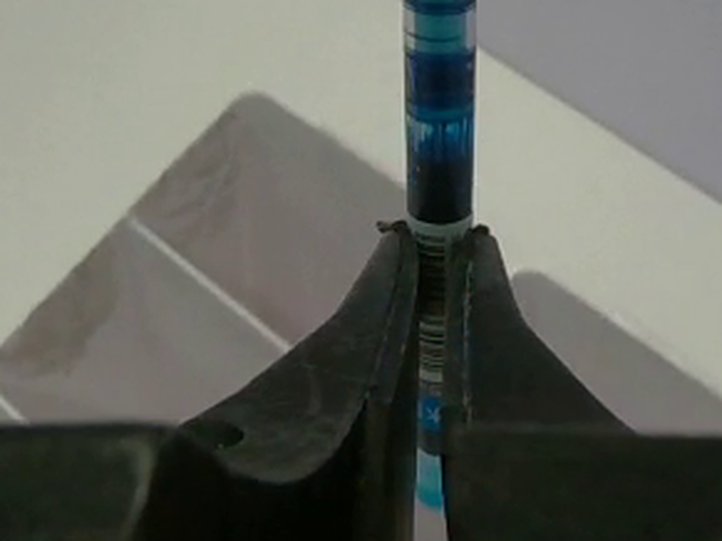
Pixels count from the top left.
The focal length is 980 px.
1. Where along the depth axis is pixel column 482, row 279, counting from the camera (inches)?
around 4.8 in
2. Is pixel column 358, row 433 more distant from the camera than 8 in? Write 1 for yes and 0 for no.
0
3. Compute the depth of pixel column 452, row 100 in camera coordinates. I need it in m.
around 0.126 m
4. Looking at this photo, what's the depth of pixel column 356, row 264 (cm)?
around 28.9 cm
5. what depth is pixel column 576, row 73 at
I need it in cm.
around 48.1 cm
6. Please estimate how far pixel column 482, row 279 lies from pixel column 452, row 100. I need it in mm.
around 24 mm
